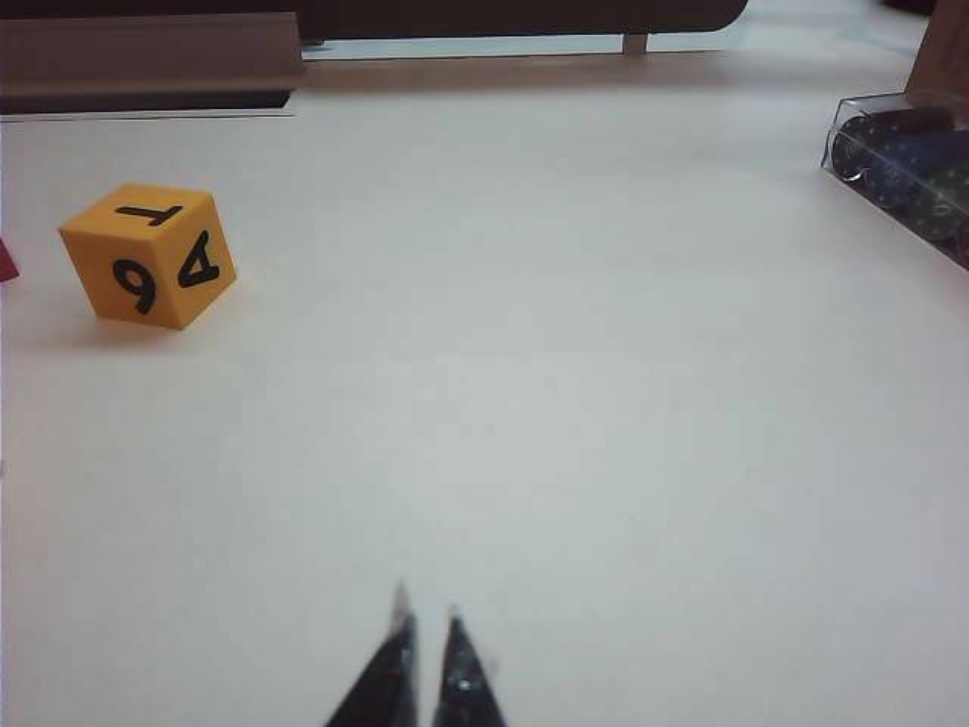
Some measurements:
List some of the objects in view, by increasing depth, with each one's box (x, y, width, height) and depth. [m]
- orange cube: [59, 183, 177, 146]; 0.315 m
- red object: [0, 238, 20, 44]; 0.379 m

